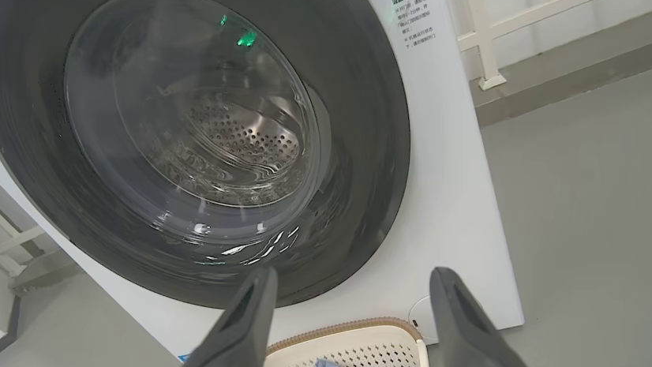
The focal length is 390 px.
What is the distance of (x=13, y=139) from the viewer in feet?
1.503

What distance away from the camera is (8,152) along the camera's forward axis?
0.464 metres

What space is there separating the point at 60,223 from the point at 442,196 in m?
0.483

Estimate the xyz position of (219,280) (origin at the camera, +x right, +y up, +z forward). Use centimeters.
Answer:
(-14.5, -13.3, 52.9)

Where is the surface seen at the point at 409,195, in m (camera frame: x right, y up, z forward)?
(0.099, -0.015, 0.467)

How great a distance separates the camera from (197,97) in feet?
1.569

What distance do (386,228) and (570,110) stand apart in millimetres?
875

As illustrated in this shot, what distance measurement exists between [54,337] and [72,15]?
4.059ft

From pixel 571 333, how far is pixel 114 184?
0.668m

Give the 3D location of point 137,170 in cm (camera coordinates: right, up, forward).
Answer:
(-25.3, 1.6, 53.6)

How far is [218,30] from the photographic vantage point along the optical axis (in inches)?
16.39

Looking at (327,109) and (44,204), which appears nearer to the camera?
(327,109)

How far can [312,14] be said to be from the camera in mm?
342

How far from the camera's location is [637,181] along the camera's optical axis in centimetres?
72.8

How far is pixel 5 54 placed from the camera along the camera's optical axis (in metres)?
0.406

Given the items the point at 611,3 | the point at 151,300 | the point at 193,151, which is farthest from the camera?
the point at 611,3

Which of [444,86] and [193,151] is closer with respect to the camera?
[444,86]

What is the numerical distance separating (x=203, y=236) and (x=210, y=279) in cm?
6.1

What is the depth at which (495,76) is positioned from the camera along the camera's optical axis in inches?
46.74

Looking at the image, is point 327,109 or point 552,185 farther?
point 552,185

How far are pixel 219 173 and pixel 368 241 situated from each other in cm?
22.4

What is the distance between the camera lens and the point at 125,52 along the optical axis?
17.53 inches

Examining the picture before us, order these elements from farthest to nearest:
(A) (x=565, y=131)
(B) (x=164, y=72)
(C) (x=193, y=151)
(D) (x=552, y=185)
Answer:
(A) (x=565, y=131) → (D) (x=552, y=185) → (C) (x=193, y=151) → (B) (x=164, y=72)
